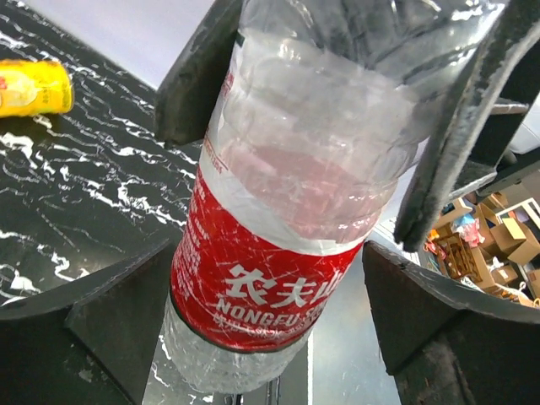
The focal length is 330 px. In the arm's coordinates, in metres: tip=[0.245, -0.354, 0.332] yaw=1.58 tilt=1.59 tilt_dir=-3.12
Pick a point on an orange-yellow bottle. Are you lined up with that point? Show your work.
Orange-yellow bottle: pixel (33, 87)
Spot straight below the gripper: (82, 385)
Error right in the picture ≈ -0.185 m
Error up in the picture ≈ 0.295 m
Picture right, in the arm's axes = (cos(yaw), sin(yaw)) = (cos(1.58), sin(1.58)) = (-0.009, 1.000)
Picture up, in the arm's axes = (-sin(yaw), cos(yaw)) = (-1.000, -0.009)
Move = error right × picture right + error up × picture up = -0.185 × (-0.009, 1.000) + 0.295 × (-1.000, -0.009) = (-0.293, -0.188) m
Target = tip + move = (0.245, -0.354) + (-0.293, -0.188) = (-0.048, -0.542) m
Length of the move = √((-0.293)² + (-0.188)²) = 0.348 m
Lined up (within 0.02 m)? 0.348 ≥ 0.02, so no
